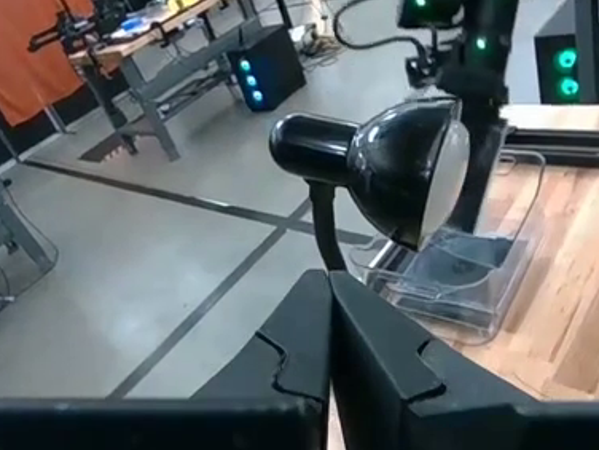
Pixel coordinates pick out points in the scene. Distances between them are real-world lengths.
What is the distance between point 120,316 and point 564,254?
2.15 m

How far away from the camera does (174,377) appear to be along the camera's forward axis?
1.97 m

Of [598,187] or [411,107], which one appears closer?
[411,107]

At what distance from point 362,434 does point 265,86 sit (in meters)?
3.75

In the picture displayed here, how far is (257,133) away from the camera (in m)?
3.60

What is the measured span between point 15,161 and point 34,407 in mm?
5188

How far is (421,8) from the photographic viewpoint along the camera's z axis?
0.57m

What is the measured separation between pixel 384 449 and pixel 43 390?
2.49 m

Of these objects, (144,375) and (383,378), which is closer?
(383,378)

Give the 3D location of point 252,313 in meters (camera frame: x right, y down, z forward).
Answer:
(-0.193, 0.358, 2.110)

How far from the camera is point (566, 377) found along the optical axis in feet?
1.76

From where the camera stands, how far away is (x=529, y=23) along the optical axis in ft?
11.57

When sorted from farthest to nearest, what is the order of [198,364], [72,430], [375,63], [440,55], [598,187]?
[375,63] > [198,364] > [598,187] > [440,55] > [72,430]

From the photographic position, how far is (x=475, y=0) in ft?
1.85

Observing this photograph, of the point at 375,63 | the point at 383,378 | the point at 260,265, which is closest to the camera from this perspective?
the point at 383,378

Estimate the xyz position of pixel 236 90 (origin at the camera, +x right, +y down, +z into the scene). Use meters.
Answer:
(-0.540, -1.151, 4.364)

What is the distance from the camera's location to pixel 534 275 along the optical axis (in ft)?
2.15

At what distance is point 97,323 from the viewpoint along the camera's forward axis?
8.032ft

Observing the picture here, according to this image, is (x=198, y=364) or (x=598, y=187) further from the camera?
(x=198, y=364)

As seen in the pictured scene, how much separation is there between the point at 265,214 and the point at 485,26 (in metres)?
2.18

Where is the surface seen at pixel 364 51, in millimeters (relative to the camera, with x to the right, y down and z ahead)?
(523, -1408, 4168)

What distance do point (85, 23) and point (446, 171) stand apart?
142.15 inches

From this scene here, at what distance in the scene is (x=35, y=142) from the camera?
4.59m
